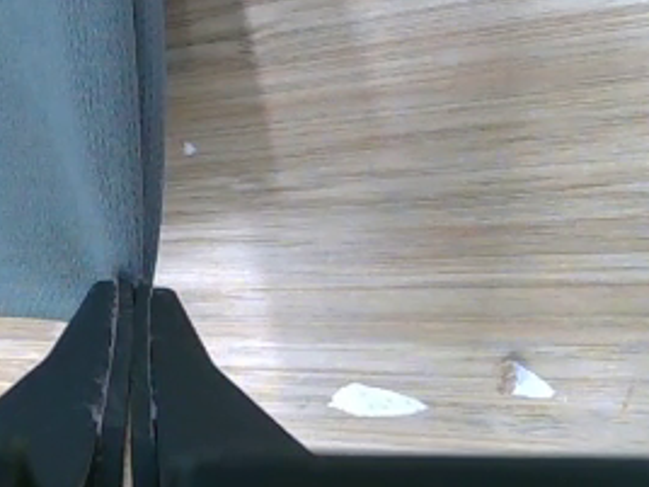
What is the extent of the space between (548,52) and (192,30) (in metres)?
0.065

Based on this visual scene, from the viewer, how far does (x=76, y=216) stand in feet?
0.621

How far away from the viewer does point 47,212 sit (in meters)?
0.193

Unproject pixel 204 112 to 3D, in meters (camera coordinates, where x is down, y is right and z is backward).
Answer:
(-0.026, -0.024, -0.186)

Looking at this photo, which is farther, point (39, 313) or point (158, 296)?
point (39, 313)

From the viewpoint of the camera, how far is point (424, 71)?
0.170 meters

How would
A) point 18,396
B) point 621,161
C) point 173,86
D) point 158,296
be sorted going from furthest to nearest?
point 173,86 > point 621,161 > point 158,296 > point 18,396

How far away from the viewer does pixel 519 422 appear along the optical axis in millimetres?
182

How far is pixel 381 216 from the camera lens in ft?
0.590

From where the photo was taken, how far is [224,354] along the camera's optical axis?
0.200 m

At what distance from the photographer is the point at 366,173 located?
0.585 ft

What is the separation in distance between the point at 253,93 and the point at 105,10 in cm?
3.2

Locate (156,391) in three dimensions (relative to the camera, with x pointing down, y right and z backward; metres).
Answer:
(0.016, -0.018, -0.101)

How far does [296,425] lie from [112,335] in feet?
0.282

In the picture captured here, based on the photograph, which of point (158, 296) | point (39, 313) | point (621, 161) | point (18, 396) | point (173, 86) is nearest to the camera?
point (18, 396)

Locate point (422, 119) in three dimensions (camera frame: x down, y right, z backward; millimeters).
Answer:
(-22, 17, -172)

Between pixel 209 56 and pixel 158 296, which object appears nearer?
pixel 158 296

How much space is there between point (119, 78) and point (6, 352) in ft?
0.268

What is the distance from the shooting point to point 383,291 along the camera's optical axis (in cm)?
18.4

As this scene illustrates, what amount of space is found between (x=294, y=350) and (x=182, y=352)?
0.265 ft

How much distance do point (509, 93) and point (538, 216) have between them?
0.022m

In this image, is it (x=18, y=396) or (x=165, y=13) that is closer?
(x=18, y=396)

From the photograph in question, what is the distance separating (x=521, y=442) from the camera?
0.183m
